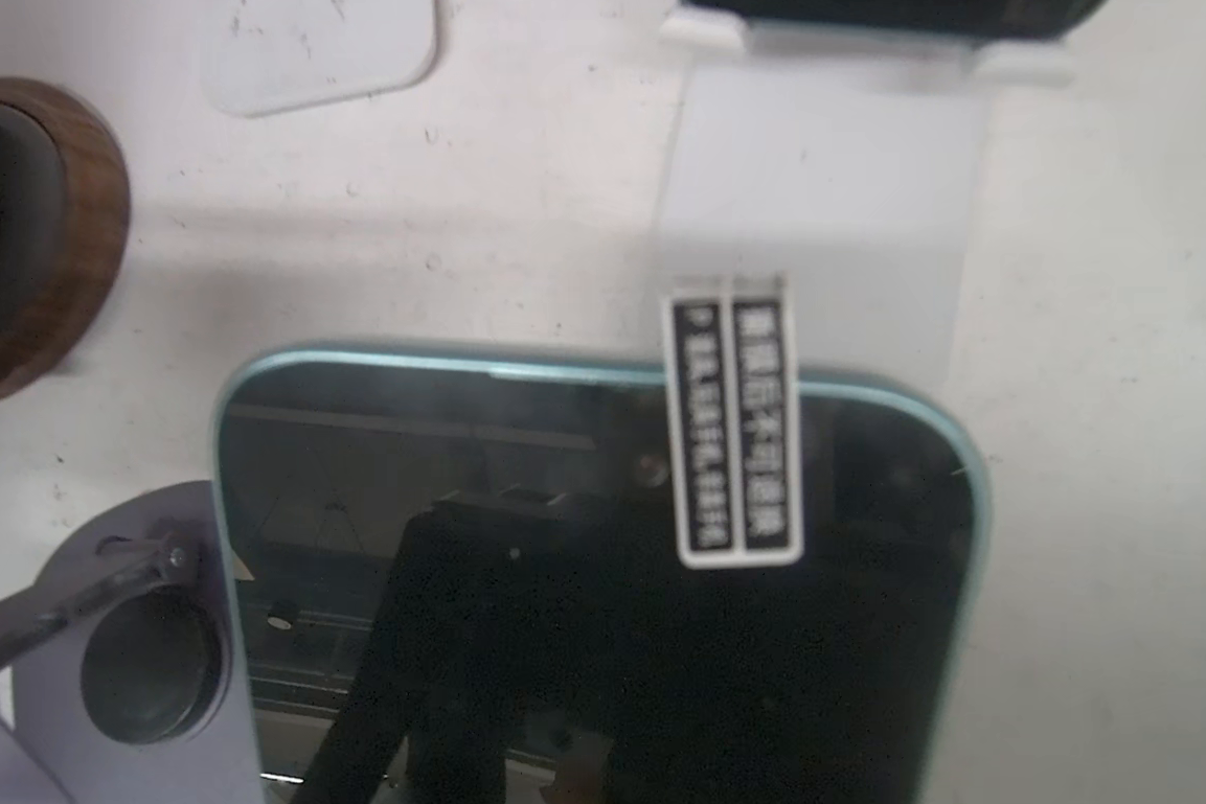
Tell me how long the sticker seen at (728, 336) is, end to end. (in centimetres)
I'd guess 2.3 cm.
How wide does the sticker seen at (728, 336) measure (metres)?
About 0.011 m, judging by the image.
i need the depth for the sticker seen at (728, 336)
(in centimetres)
Looks like 5.8 cm.
